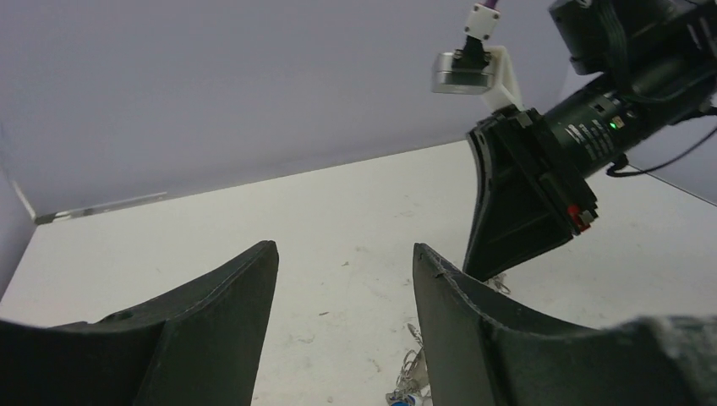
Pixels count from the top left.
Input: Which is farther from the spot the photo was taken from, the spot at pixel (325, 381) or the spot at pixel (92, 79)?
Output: The spot at pixel (92, 79) is further.
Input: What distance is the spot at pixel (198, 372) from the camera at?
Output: Roughly 0.077 meters from the viewpoint.
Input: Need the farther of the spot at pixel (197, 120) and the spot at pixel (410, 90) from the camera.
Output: That's the spot at pixel (410, 90).
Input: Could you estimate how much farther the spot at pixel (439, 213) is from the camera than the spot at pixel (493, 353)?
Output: That's about 0.571 meters.
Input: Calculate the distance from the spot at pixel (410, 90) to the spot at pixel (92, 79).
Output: 0.581 meters
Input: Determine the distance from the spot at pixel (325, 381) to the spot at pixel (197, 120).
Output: I get 0.511 meters.
